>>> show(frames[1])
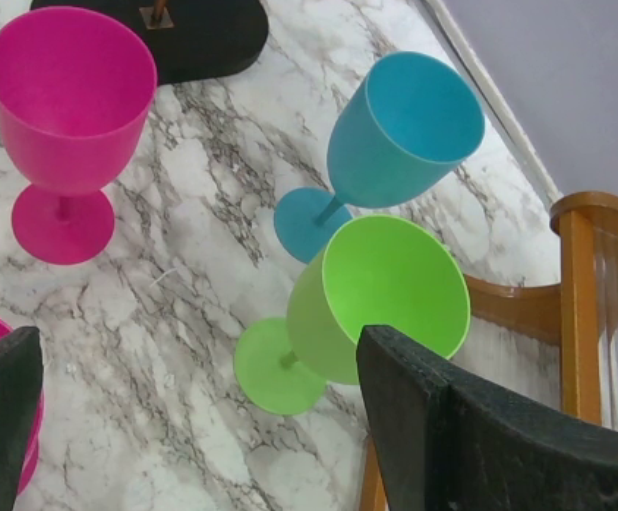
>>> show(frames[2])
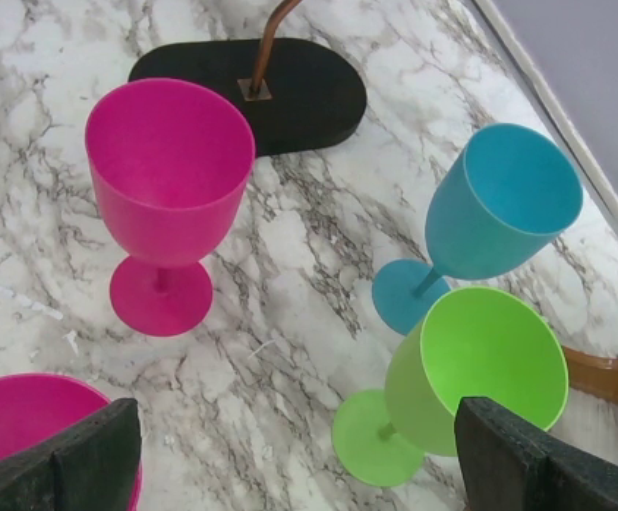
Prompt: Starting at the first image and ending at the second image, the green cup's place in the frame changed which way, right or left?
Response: right

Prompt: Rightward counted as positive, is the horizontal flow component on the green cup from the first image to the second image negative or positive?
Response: positive

